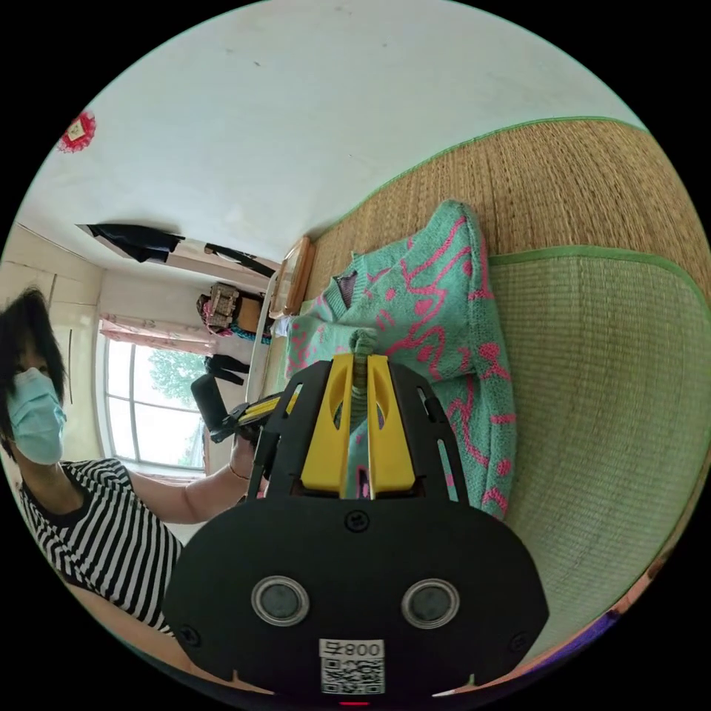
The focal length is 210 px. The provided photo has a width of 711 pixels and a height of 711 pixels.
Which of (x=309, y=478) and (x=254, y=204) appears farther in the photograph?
(x=254, y=204)

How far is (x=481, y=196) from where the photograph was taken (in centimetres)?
21.0

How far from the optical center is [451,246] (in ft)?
0.71

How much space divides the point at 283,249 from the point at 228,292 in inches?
60.79

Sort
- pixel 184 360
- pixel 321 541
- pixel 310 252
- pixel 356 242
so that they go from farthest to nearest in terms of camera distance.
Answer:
pixel 184 360, pixel 310 252, pixel 356 242, pixel 321 541

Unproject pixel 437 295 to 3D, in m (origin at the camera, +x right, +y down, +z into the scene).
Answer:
(0.098, -0.085, 0.243)

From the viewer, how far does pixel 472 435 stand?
20.1cm

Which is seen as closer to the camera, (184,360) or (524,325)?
(524,325)

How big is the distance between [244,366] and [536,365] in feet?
11.29

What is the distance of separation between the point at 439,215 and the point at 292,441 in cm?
29.8

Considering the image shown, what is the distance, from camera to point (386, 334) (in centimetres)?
32.2

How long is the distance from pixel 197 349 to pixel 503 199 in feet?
11.44

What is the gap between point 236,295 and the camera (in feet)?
6.79

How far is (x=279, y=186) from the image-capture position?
0.46 meters

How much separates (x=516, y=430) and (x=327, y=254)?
696 mm

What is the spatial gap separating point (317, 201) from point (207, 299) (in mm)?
2382

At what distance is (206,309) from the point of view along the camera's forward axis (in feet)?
6.76

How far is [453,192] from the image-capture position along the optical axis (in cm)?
25.1

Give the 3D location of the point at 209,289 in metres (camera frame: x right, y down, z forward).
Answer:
(-2.133, -1.036, 2.416)

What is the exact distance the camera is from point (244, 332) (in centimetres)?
238.6

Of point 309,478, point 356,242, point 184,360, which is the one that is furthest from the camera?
point 184,360

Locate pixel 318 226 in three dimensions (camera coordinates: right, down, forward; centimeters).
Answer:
(-15.7, -51.9, 68.6)

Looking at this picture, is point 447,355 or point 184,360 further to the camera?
point 184,360
